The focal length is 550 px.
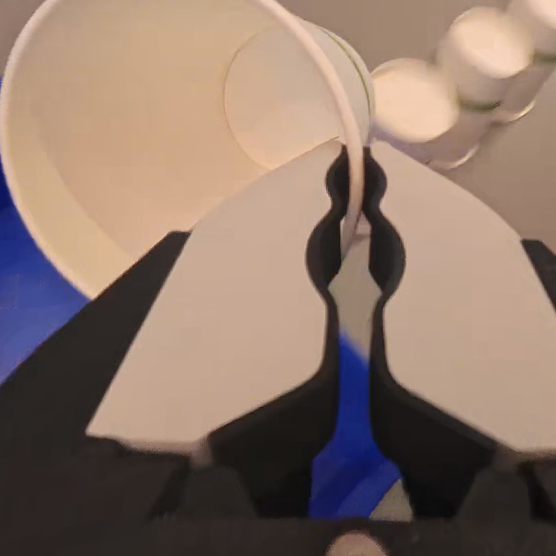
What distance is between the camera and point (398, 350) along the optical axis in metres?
0.075

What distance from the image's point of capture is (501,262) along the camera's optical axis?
3.37 inches

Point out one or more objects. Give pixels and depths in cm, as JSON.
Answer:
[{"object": "white paper cup", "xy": [145, 102], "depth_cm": 15.7}]

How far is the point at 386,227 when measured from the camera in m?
0.096

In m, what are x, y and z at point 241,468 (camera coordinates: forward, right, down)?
(0.072, -0.003, 0.022)

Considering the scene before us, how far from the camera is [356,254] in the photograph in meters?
0.414

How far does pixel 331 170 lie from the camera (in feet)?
0.361

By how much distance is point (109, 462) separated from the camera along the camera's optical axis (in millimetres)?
69

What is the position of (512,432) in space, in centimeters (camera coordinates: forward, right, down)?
(6.5, 2.8, 1.8)

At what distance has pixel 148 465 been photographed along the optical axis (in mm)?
68

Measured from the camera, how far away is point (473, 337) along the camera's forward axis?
0.247 feet
